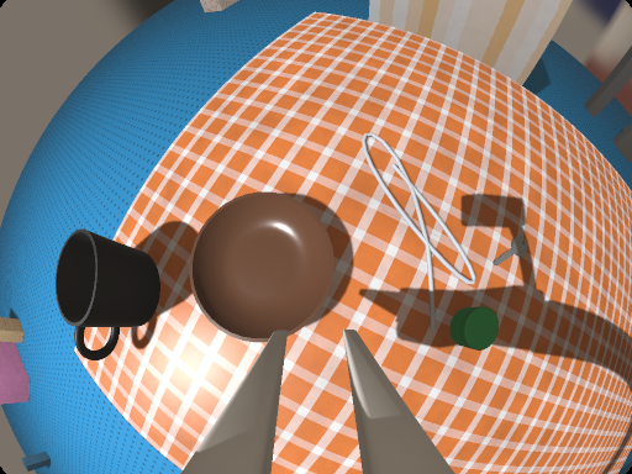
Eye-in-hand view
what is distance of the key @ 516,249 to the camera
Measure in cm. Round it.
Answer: ~18 cm
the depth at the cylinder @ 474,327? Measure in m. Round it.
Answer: ~0.14 m
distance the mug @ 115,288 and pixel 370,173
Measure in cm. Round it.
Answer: ~24 cm
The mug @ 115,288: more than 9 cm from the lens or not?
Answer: yes
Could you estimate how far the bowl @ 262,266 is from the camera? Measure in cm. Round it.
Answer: ~20 cm
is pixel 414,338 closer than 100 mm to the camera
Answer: no
